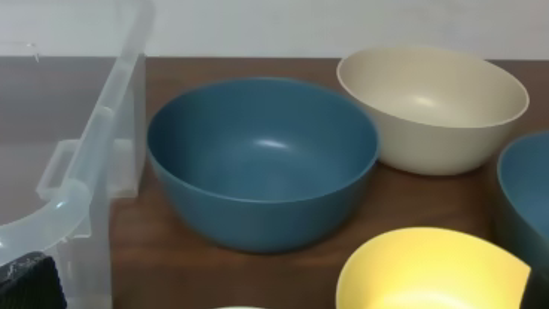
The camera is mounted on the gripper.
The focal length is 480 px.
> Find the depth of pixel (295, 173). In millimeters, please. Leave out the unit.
405
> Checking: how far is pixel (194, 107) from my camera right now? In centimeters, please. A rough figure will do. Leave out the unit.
38
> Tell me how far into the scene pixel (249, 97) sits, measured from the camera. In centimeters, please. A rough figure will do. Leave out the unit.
41
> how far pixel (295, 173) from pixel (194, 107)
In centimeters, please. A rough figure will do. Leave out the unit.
10
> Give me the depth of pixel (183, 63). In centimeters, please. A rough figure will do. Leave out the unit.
59
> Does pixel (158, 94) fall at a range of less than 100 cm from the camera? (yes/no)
Yes
